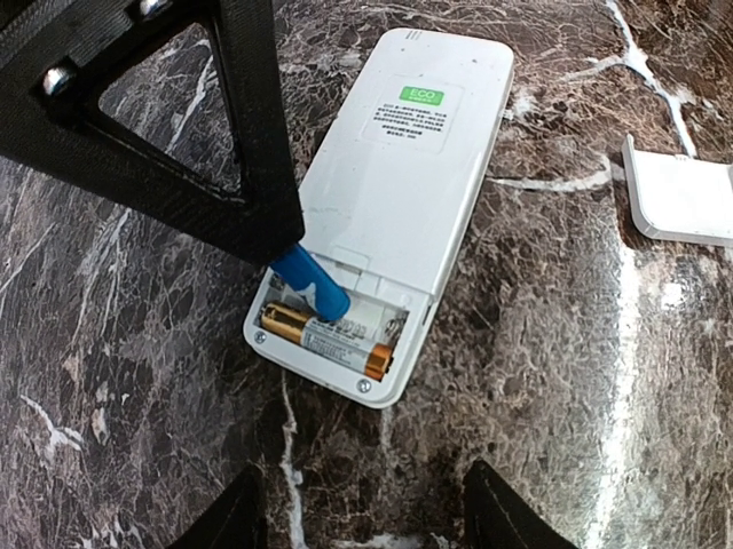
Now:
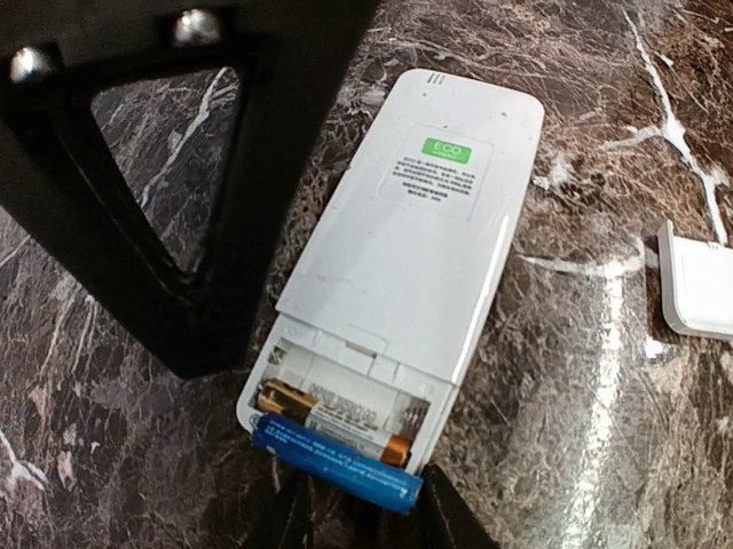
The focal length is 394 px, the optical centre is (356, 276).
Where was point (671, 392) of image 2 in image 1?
[650, 294]
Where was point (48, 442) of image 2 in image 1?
[82, 403]
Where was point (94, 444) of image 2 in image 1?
[124, 396]
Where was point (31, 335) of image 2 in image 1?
[61, 311]
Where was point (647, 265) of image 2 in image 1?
[614, 179]
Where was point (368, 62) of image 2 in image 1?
[343, 30]
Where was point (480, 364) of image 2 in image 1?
[460, 275]
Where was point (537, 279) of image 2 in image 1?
[507, 197]
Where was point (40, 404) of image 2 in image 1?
[73, 371]
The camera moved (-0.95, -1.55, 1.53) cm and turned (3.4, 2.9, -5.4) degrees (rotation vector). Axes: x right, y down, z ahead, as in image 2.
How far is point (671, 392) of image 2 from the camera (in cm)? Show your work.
Match in image 1: (650, 294)
Lens distortion: too large to triangulate
Depth by eye: about 9.1 cm
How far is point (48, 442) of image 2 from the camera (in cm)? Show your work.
Match in image 1: (82, 403)
Lens distortion: too large to triangulate
Depth by eye: about 12.2 cm
